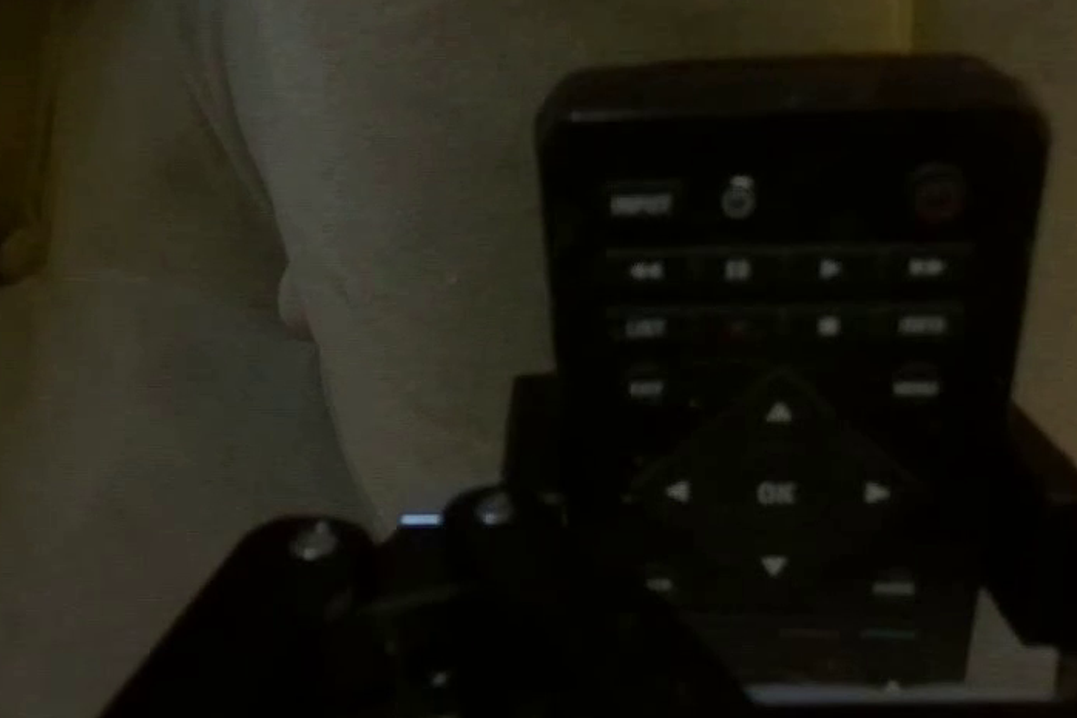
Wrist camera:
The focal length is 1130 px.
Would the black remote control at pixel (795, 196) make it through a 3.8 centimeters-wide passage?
no
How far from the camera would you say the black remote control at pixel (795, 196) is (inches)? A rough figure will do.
approx. 5 inches
